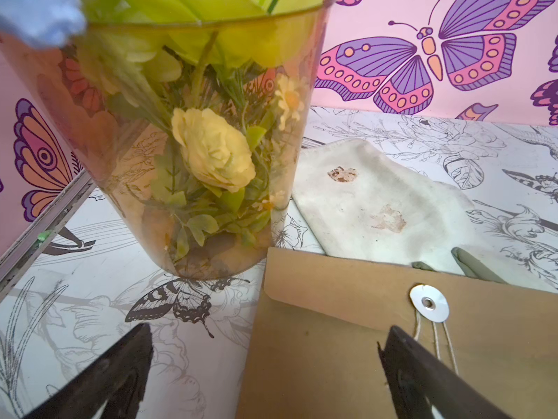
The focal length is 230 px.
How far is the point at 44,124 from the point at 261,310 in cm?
32.3

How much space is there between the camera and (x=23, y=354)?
5.78 inches

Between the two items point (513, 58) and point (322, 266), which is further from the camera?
point (513, 58)

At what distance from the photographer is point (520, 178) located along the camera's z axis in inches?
11.84

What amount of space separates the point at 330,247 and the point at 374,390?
0.321 feet

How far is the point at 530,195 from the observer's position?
0.924ft

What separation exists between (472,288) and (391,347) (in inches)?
4.95

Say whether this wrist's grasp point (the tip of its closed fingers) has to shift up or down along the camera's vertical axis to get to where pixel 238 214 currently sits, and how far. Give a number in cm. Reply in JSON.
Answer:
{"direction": "up", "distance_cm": 4.6}

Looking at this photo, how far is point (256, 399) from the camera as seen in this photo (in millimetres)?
136

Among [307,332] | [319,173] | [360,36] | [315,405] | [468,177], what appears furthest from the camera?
[360,36]

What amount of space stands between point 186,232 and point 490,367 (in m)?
0.20

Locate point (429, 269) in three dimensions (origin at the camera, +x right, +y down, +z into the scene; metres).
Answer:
(0.123, 0.046, 0.200)

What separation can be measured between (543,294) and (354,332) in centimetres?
14.4

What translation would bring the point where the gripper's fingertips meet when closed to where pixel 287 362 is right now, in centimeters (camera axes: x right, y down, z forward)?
(0.9, 3.9, 5.0)

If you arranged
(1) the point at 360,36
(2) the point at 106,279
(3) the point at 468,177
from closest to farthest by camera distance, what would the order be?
(2) the point at 106,279
(3) the point at 468,177
(1) the point at 360,36

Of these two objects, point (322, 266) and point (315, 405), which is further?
point (322, 266)

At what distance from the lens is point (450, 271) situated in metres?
0.20

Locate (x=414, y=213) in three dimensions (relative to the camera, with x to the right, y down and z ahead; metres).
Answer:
(0.130, 0.004, 0.232)

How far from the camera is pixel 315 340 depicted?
0.15 m

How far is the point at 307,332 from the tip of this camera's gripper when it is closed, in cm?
6.9

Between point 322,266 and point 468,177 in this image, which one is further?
point 468,177

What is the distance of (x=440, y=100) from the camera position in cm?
40.4

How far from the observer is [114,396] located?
2.78 inches

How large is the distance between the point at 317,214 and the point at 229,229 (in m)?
0.11

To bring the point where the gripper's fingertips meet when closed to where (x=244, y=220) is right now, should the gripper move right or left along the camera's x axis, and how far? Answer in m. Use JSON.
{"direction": "left", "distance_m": 0.018}

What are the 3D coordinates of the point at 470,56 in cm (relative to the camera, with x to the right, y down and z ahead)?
(28.5, -21.3, 35.9)

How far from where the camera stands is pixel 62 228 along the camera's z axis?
0.21 meters
